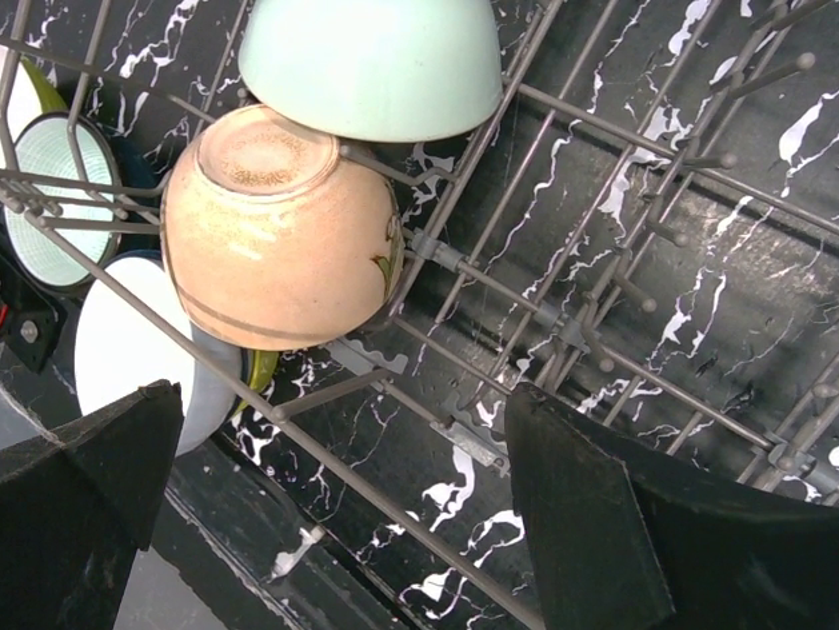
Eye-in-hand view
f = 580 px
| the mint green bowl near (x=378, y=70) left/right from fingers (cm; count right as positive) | 1.3 |
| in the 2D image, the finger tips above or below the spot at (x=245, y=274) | below |
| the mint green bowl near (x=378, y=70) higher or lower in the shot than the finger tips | higher |
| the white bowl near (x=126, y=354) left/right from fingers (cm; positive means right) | -12.9 |
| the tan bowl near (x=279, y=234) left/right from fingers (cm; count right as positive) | -2.6 |
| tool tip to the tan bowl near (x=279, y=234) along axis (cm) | 8.8 |
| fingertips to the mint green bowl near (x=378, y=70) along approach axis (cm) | 13.1 |
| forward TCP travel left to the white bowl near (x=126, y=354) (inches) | 4.6 |
